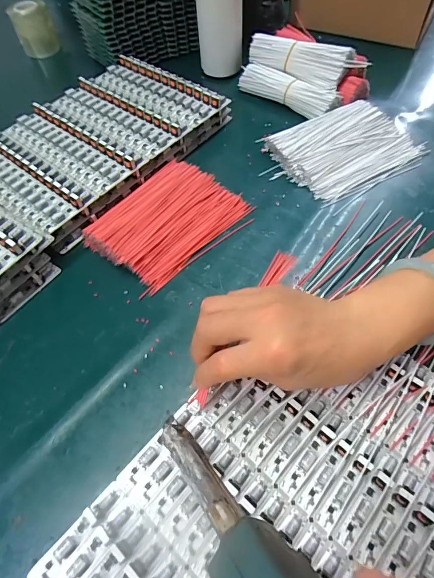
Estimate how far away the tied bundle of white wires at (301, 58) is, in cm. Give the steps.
Endpoints: (248, 53), (365, 71)
Physical size ~ 16.2 cm
Size in the image = sqrt((365 - 248)**2 + (71 - 53)**2) = 118 px
Focal length ~ 350 px
Depth = focal length * physical size / size in the image = 350 * 16.2 / 118 = 48.1 cm
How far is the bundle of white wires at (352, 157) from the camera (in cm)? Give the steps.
Endpoints: (276, 177), (403, 127)
Physical size ~ 16.4 cm
Size in the image = sqrt((403 - 276)**2 + (177 - 127)**2) = 136 px
Depth = focal length * physical size / size in the image = 350 * 16.4 / 136 = 42.2 cm
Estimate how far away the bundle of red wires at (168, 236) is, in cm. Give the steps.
Endpoints: (112, 262), (213, 176)
Physical size ~ 14.3 cm
Size in the image = sqrt((213 - 112)**2 + (262 - 176)**2) = 133 px
Depth = focal length * physical size / size in the image = 350 * 14.3 / 133 = 37.6 cm
